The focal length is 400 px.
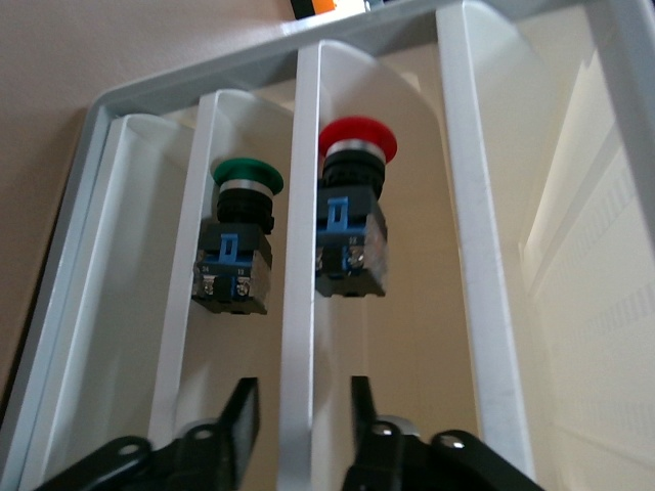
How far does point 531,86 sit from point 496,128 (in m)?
0.029

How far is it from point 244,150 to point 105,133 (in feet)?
0.287

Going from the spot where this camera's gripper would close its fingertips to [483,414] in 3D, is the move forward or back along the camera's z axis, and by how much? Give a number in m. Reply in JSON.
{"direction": "back", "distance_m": 0.050}

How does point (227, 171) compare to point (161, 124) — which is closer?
point (227, 171)

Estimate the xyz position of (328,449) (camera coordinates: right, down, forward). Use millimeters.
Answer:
(-1, 86, 170)

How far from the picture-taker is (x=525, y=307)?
15.72 inches

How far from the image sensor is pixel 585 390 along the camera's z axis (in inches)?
10.93

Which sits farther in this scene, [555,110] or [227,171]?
[555,110]

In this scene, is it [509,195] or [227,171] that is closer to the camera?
[227,171]

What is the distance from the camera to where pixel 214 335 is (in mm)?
193

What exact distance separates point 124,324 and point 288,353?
0.128 m

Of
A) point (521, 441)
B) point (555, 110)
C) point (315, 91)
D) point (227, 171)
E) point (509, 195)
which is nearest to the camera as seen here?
point (521, 441)

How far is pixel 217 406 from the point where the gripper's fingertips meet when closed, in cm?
5.3

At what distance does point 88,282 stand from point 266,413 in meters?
0.116

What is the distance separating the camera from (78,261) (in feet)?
0.696

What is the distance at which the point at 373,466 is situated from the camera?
0.306 ft

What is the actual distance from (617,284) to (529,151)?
10.1cm

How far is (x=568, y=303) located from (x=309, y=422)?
0.249 m

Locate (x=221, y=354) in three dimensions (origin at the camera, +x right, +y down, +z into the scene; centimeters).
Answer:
(-5.4, 5.1, 19.5)

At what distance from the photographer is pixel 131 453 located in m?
0.106

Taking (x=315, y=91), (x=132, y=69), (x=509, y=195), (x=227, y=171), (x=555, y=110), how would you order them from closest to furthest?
(x=315, y=91), (x=227, y=171), (x=555, y=110), (x=132, y=69), (x=509, y=195)

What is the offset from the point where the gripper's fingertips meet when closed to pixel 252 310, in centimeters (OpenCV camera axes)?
(-2.9, -3.2, 3.3)

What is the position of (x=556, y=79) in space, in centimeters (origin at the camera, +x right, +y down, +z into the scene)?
(11.9, -9.0, 20.7)

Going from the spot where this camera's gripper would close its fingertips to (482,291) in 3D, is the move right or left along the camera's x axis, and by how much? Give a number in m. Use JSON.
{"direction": "right", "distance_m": 0.059}

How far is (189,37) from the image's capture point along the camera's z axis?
0.350 meters

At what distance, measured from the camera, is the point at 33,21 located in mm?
217

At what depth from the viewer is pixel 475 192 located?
13.9cm
